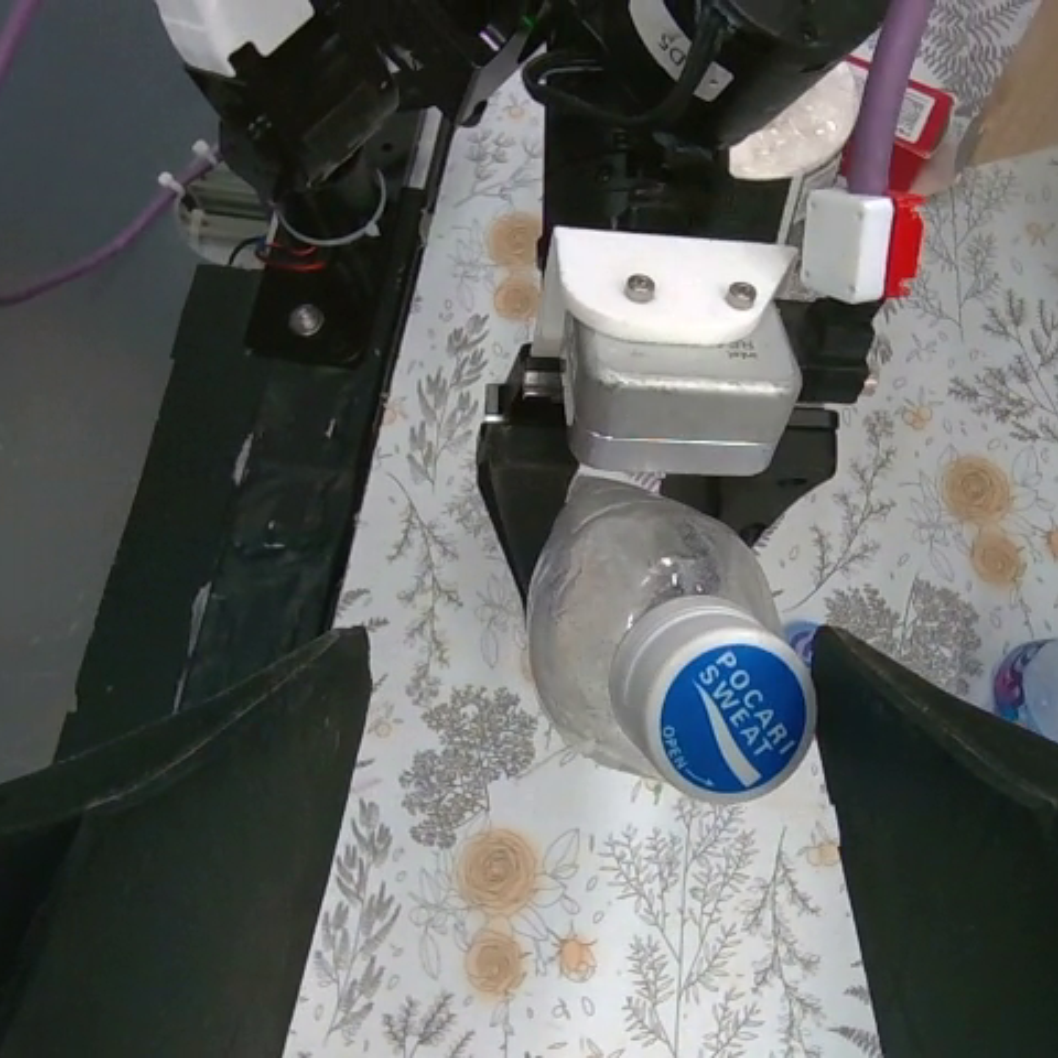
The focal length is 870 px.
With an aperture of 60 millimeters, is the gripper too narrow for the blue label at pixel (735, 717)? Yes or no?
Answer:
No.
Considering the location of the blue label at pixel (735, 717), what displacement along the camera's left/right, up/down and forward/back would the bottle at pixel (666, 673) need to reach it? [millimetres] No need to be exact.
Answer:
11 millimeters to the right, then 7 millimeters down, then 1 millimeter forward.
